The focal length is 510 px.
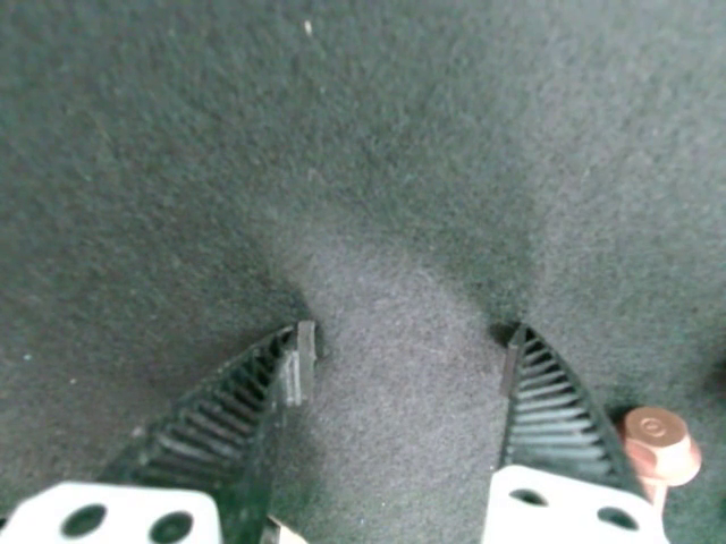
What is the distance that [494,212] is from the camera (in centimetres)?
12.9

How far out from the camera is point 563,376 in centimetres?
10.2

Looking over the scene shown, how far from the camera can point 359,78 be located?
0.374ft

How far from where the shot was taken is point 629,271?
5.30 inches

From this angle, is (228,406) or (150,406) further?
(150,406)

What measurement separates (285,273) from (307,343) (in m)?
0.02

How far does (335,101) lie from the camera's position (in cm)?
11.5

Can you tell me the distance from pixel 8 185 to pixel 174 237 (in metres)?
0.04

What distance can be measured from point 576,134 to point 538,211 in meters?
0.02

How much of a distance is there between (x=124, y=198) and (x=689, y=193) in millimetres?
136

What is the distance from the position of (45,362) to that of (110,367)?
1.6 centimetres

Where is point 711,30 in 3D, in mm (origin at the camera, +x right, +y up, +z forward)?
(77, 53, 112)

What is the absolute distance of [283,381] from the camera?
0.369 ft

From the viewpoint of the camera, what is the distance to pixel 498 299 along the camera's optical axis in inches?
5.48

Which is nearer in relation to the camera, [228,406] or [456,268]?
[228,406]

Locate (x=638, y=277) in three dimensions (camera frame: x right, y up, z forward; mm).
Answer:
(72, -2, 135)

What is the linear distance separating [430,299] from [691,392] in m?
0.08

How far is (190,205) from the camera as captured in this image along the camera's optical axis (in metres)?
0.12

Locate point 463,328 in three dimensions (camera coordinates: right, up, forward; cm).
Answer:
(2.8, -1.6, 14.2)

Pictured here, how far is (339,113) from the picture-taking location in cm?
11.7
